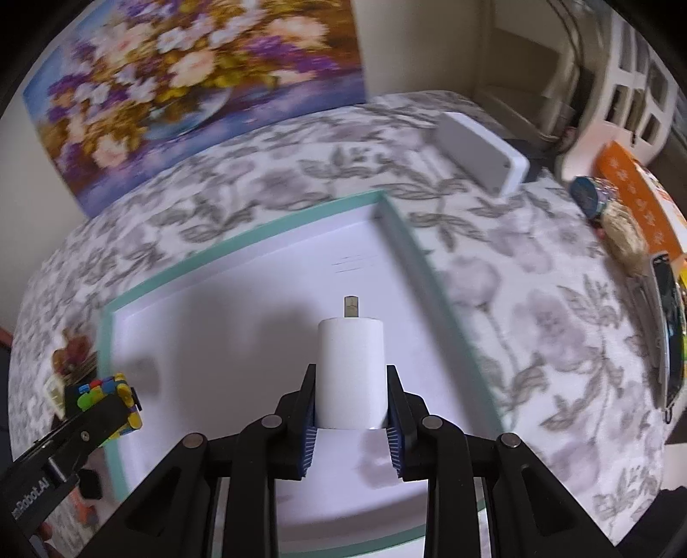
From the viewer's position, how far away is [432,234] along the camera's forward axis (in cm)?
21.1

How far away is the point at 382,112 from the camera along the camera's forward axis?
1.016 feet

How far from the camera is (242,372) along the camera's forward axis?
0.17m

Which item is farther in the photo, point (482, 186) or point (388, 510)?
point (482, 186)

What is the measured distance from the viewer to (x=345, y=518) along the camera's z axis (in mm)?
127

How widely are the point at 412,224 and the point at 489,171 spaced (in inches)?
4.13

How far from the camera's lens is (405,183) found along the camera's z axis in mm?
239

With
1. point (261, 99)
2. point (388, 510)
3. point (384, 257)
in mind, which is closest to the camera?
point (388, 510)

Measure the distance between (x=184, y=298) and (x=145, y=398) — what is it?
0.330 ft

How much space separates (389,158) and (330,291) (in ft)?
0.57

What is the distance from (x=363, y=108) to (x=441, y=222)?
0.25 meters

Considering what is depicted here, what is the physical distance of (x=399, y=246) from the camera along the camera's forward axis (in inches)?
7.87

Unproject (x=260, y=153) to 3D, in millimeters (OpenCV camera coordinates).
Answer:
(-112, -191, 287)

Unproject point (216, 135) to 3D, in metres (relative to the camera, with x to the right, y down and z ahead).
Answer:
(-0.207, -0.262, 0.317)

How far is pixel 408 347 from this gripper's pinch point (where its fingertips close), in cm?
5.8

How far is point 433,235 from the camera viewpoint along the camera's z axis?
210mm

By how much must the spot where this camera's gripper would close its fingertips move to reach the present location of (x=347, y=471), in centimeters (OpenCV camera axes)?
(-0.2, 7.0, 1.2)

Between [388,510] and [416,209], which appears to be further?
[416,209]

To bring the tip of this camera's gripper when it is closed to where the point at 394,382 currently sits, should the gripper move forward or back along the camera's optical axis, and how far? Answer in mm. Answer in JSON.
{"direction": "back", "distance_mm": 31}

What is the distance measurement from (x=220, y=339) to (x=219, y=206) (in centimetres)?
15.8

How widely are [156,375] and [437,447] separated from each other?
0.23 metres

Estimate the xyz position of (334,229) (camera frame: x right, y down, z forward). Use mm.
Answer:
(-11, -61, 217)

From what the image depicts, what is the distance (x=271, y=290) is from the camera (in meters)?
0.20

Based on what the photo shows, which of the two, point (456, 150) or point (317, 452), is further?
point (456, 150)

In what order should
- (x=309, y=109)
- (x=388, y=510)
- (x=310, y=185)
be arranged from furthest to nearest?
(x=309, y=109)
(x=310, y=185)
(x=388, y=510)

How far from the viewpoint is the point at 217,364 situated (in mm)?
179

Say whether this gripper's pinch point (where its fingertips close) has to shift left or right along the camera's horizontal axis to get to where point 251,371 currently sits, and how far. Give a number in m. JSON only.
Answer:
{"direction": "left", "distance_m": 0.069}
